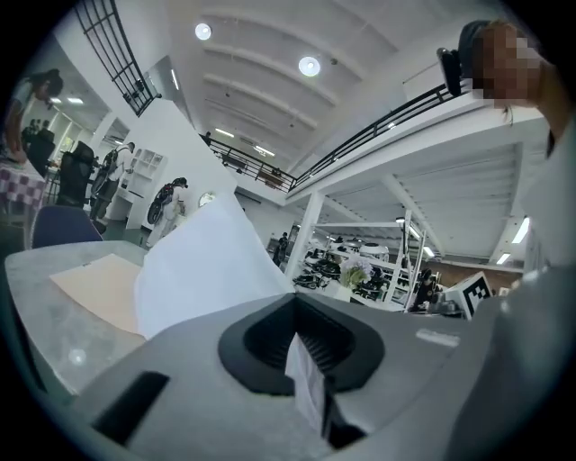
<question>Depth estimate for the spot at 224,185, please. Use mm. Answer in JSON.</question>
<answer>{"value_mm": 3198}</answer>
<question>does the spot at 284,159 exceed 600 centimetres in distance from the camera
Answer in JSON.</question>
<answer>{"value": true}</answer>
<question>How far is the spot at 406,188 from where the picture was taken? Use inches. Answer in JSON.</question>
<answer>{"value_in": 78.7}</answer>
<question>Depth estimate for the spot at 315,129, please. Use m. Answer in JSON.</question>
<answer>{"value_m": 5.171}</answer>
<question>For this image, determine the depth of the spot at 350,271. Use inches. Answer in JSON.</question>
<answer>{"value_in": 18.9}</answer>
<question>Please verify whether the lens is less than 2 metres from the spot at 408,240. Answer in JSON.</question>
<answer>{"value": true}</answer>
